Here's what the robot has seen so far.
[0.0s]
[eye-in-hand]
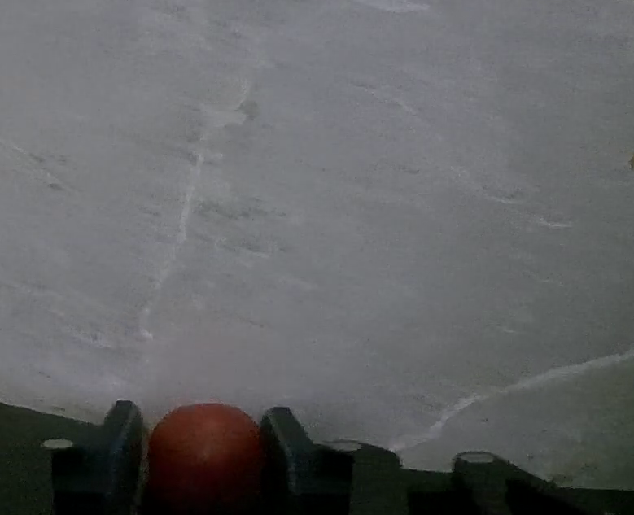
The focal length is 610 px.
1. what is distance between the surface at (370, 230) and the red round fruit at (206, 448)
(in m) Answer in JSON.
{"result_m": 0.064}
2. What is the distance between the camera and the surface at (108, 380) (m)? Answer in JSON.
{"result_m": 0.162}
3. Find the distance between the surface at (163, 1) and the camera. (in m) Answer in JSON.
{"result_m": 0.098}
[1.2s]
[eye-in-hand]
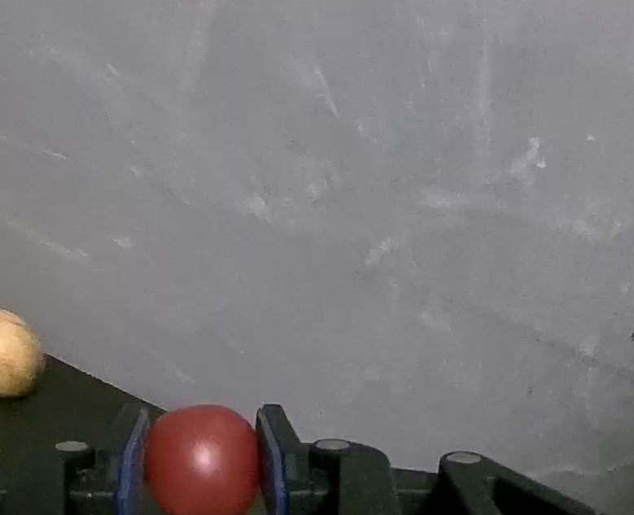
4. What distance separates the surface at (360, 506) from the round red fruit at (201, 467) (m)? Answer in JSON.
{"result_m": 0.047}
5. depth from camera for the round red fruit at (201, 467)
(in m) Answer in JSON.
{"result_m": 0.124}
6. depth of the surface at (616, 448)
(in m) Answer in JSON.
{"result_m": 0.330}
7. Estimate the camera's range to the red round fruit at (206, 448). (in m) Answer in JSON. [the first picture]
{"result_m": 0.137}
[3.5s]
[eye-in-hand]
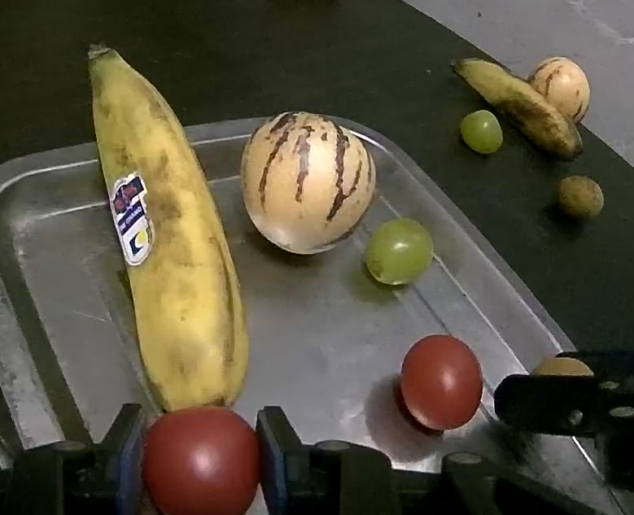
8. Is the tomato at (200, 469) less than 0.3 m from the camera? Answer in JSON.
{"result": true}
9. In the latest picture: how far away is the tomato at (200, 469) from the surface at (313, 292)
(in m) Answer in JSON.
{"result_m": 0.111}
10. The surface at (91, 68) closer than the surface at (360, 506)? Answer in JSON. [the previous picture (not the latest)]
{"result": false}
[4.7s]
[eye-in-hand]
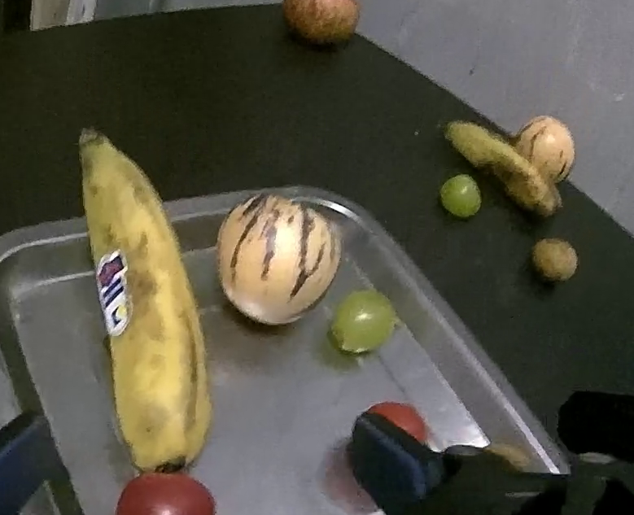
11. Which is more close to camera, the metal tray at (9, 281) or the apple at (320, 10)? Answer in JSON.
{"result": "metal tray"}
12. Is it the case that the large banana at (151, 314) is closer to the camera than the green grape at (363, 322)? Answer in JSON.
{"result": true}
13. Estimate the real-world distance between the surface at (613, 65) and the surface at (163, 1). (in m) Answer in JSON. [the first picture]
{"result_m": 0.086}
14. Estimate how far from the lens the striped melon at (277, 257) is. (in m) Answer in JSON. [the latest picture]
{"result_m": 0.228}
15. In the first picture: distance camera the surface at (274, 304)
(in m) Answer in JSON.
{"result_m": 0.144}
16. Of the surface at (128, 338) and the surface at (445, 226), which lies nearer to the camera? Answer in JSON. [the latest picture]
{"result": "surface at (128, 338)"}
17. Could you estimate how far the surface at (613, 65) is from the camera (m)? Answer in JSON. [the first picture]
{"result_m": 0.106}
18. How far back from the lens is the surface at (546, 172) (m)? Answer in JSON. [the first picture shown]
{"result_m": 0.121}
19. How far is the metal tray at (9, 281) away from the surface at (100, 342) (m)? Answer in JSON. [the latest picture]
{"result_m": 0.046}
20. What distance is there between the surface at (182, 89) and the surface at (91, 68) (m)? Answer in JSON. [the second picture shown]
{"result_m": 0.053}
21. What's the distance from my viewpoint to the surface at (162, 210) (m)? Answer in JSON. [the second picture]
{"result_m": 0.319}
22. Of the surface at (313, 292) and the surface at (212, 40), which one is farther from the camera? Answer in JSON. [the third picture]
{"result": "surface at (212, 40)"}
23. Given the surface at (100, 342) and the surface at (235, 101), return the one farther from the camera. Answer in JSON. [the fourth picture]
{"result": "surface at (235, 101)"}
